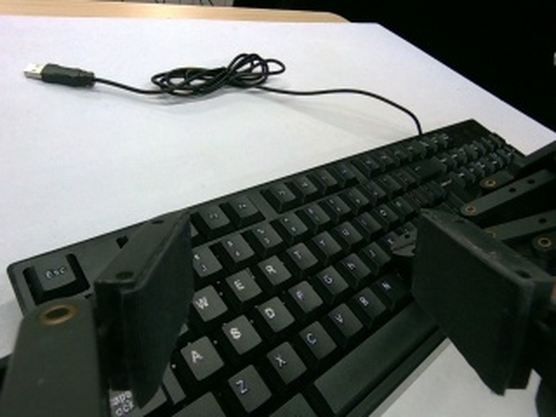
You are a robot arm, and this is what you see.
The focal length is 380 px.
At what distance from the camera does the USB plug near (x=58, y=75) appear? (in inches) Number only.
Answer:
10.6
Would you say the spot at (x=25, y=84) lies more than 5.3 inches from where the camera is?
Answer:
Yes
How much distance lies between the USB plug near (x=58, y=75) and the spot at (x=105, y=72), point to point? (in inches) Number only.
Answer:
1.7
